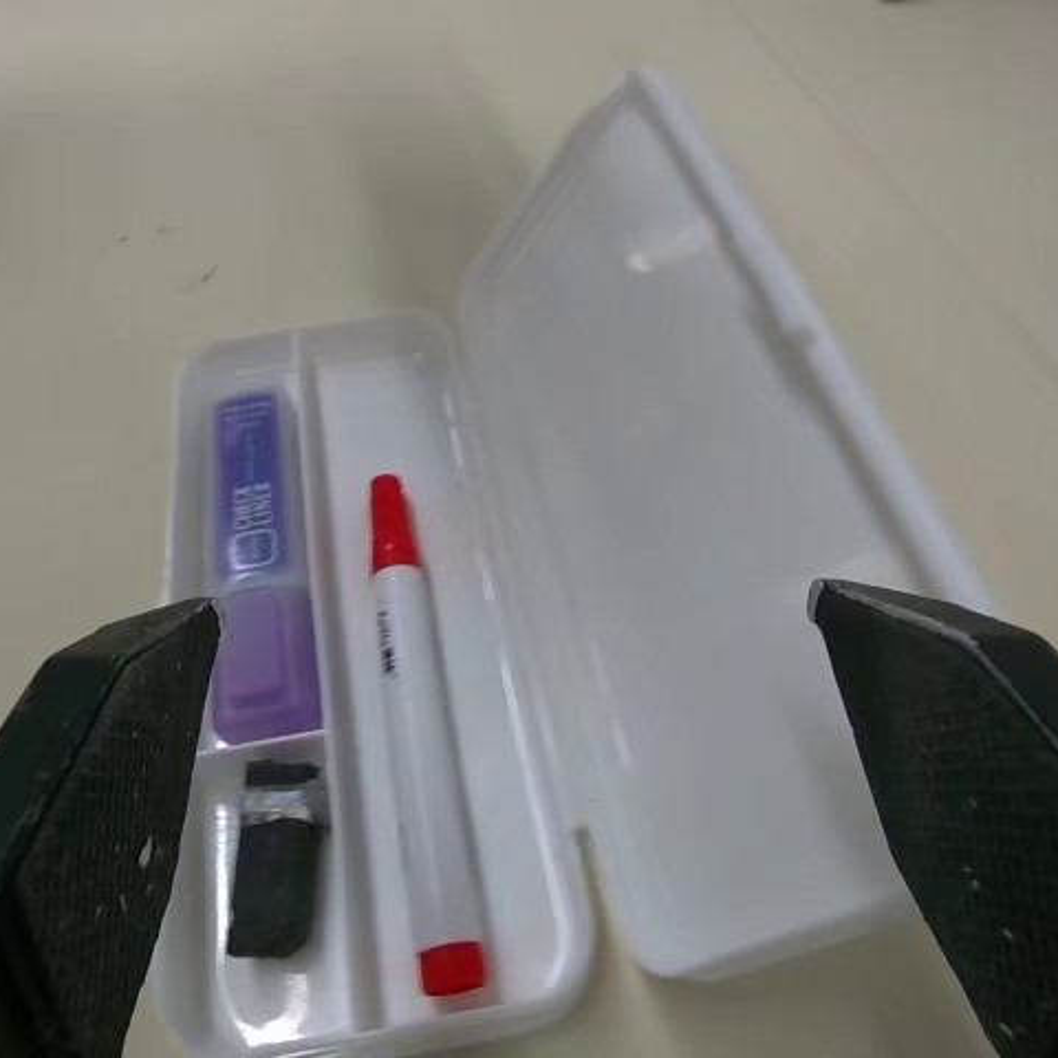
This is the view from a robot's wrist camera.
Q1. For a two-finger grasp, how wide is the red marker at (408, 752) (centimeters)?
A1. 1.4 centimeters

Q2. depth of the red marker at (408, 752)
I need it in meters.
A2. 0.200 meters

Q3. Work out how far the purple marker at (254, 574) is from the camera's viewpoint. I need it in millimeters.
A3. 222 millimeters

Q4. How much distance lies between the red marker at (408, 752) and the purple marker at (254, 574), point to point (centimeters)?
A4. 6.1 centimeters

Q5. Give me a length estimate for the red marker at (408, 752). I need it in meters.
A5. 0.129 meters

